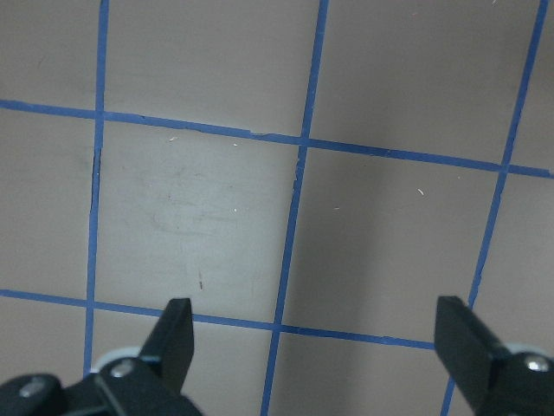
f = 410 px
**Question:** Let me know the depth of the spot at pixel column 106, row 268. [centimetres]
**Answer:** 50.5 centimetres

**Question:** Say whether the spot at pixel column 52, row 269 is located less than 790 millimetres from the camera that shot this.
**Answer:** yes

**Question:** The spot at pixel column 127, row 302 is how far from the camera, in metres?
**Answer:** 0.514 metres

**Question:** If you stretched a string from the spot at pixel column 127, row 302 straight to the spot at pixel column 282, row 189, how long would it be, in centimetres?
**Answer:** 24.5 centimetres

